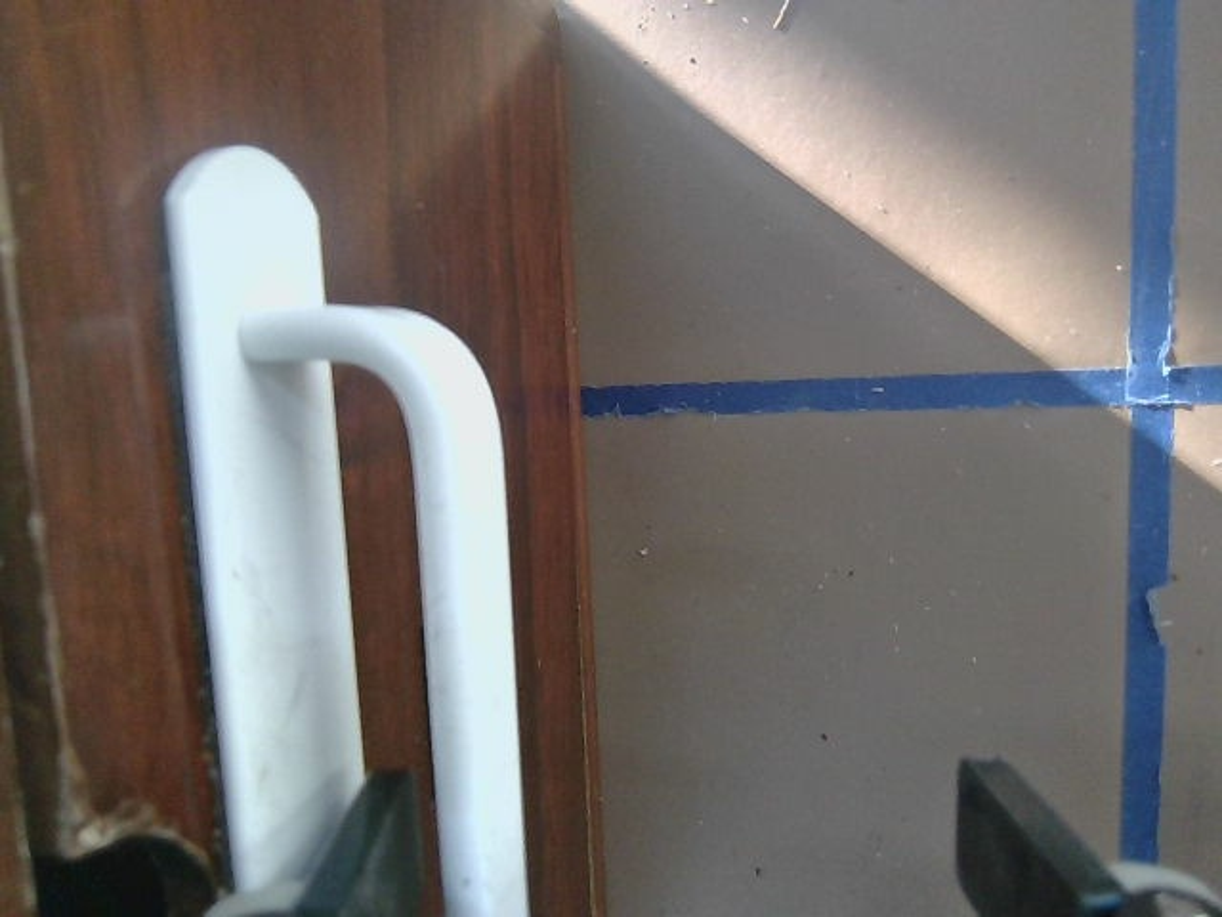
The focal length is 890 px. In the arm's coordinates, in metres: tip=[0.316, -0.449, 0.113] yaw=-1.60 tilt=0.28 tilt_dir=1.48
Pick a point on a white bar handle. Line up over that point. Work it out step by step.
White bar handle: pixel (260, 329)
Going straight down, the gripper lands at: (761, 619)
Offset right in the picture ≈ -0.041 m
Offset up in the picture ≈ 0.080 m
Picture right, in the arm's axes = (cos(yaw), sin(yaw)) = (cos(-1.60), sin(-1.60)) = (-0.029, -1.000)
Picture up, in the arm's axes = (-sin(yaw), cos(yaw)) = (1.000, -0.029)
Move = offset right * picture right + offset up * picture up = -0.041 * (-0.029, -1.000) + 0.080 * (1.000, -0.029) = (0.081, 0.039) m
New position = tip + move = (0.316, -0.449) + (0.081, 0.039) = (0.397, -0.410) m
Length of the move = sqrt(0.081^2 + 0.039^2) = 0.090 m
Lined up already (within 0.02 m)? 0.090 >= 0.02, so no
